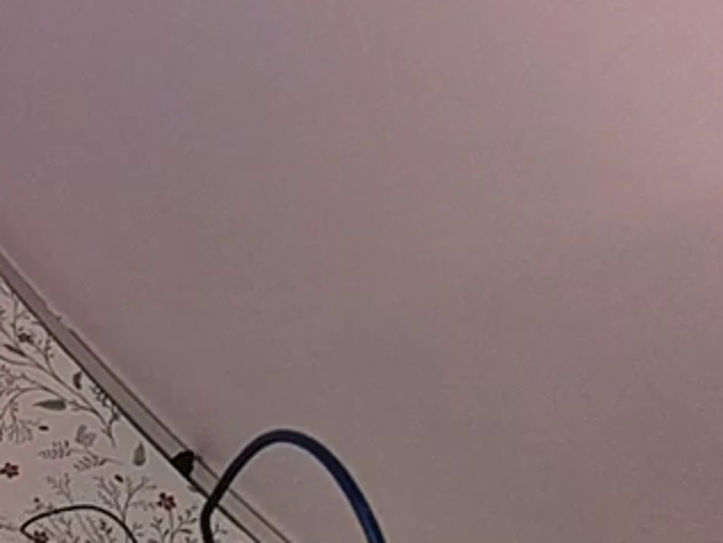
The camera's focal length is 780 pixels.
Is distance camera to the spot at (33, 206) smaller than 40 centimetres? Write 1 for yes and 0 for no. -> 0
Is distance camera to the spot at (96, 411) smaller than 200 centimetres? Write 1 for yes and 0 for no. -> 1
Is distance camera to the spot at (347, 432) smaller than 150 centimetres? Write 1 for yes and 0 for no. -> 1
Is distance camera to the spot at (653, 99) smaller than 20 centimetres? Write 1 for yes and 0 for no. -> 0
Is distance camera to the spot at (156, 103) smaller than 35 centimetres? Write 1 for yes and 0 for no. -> 0
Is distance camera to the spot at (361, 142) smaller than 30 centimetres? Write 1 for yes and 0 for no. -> 0
